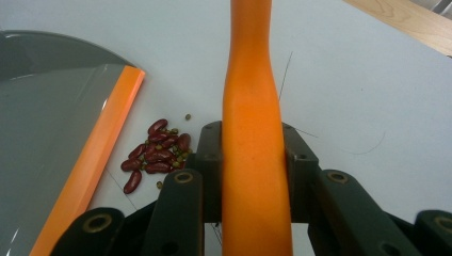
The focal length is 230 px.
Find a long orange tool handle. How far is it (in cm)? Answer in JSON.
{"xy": [256, 210], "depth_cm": 7.2}
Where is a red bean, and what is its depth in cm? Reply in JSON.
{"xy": [130, 186], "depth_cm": 15.7}
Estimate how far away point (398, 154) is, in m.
0.177
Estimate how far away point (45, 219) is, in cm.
14.9
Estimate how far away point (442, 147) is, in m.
0.180
